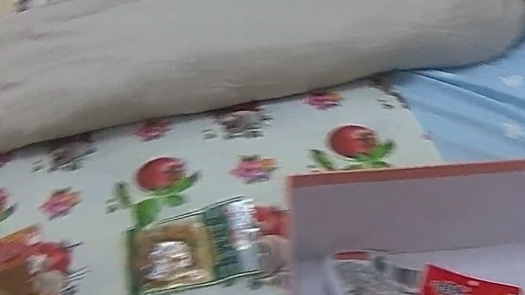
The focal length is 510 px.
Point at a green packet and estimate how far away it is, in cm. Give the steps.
Position in the image: (210, 246)
Edges: (128, 262), (259, 233)
Apparent size = √((259 - 128)² + (262 - 233)²) = 134 px
True size ≈ 15.0 cm
Distance from the camera = focal length × true size / apparent size = 510 × 15.0 / 134 = 57.1 cm
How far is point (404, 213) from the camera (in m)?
0.485
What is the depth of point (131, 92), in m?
0.704
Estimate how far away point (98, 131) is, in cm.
74.5
